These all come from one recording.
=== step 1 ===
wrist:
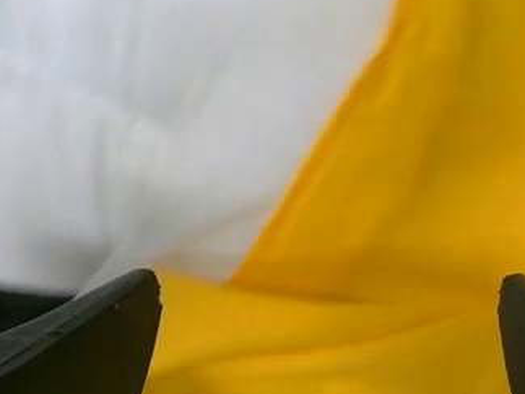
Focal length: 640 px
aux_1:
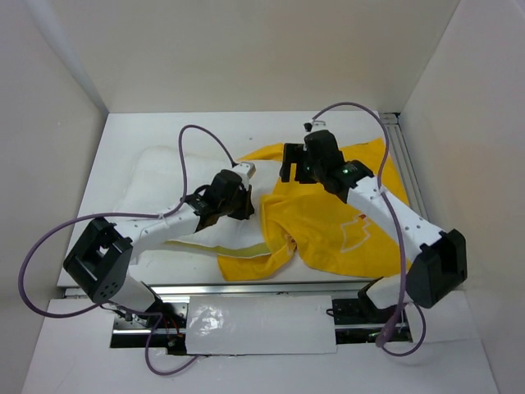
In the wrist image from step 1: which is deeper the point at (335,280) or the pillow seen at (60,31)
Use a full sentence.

From the camera's viewpoint, the farther of the point at (335,280) and the pillow seen at (60,31) is the pillow seen at (60,31).

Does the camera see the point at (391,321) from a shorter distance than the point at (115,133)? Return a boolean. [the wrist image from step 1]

True

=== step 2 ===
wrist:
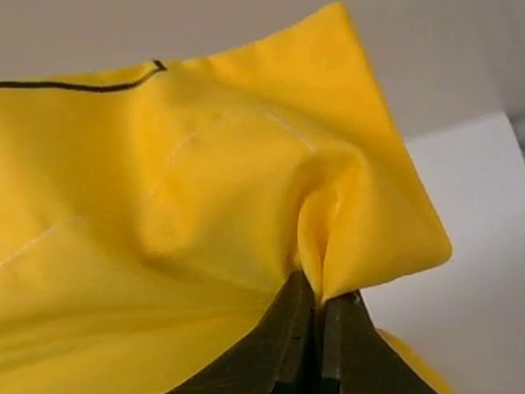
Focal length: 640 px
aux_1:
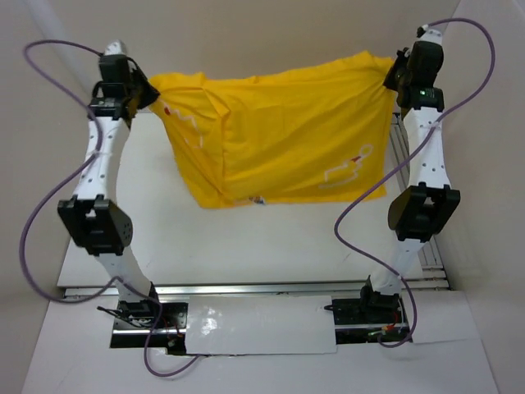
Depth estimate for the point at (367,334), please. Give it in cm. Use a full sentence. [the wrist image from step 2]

Relative to the camera, the point at (367,334) sits at a depth of 10.1 centimeters.

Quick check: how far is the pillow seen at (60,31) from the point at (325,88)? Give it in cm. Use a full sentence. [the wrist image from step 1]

The straight-line distance between the pillow seen at (60,31) and the point at (325,88) is 13.4 centimeters.

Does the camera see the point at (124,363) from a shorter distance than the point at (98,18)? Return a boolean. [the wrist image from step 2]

True

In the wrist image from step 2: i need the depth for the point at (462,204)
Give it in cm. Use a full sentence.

The camera is separated from the point at (462,204) by 49.6 centimeters.

